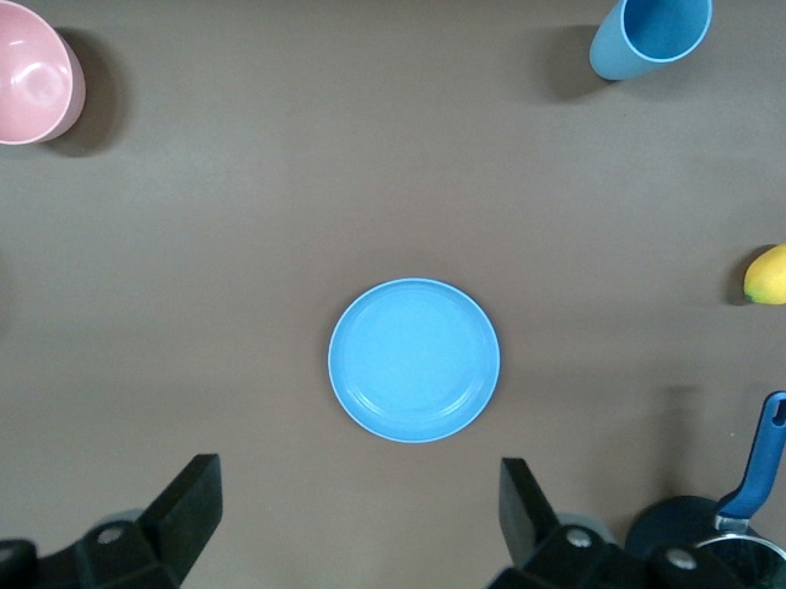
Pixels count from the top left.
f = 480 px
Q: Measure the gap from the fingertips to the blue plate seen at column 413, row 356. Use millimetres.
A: 404 mm.
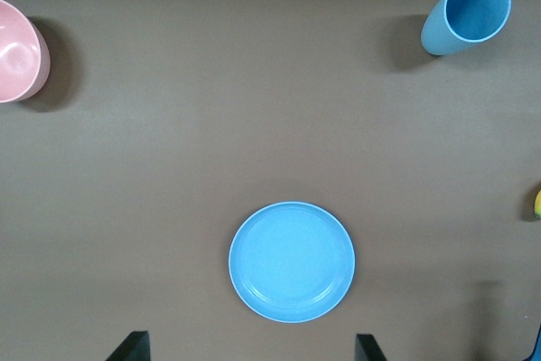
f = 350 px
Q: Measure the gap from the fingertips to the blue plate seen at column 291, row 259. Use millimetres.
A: 404 mm.
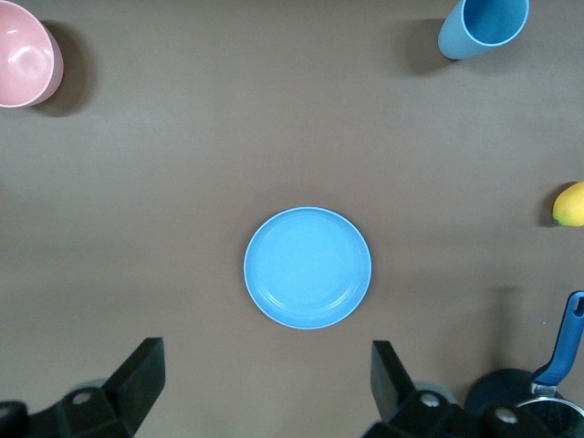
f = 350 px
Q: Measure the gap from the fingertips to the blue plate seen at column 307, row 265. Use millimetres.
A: 404 mm.
